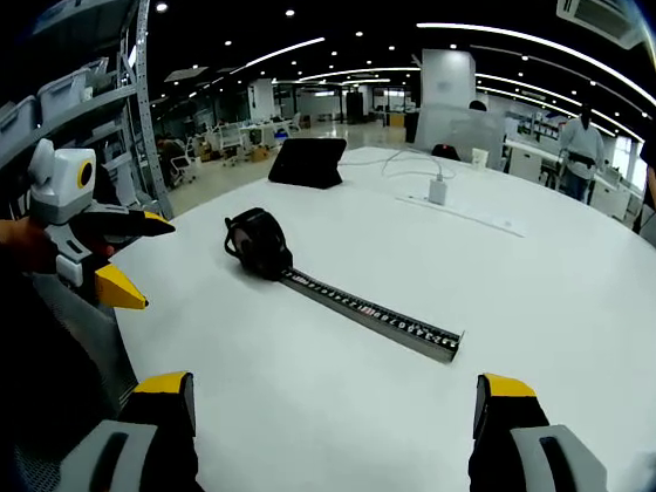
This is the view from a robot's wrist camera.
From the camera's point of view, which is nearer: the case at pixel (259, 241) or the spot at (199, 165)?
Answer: The case at pixel (259, 241).
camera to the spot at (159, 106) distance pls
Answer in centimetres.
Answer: Roughly 428.9 cm.
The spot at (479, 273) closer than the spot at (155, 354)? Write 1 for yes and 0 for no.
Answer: 0
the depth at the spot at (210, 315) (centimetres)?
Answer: Roughly 27.4 cm.
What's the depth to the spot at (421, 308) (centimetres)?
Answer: Roughly 26.1 cm.
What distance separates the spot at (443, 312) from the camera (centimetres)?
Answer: Roughly 25.3 cm.
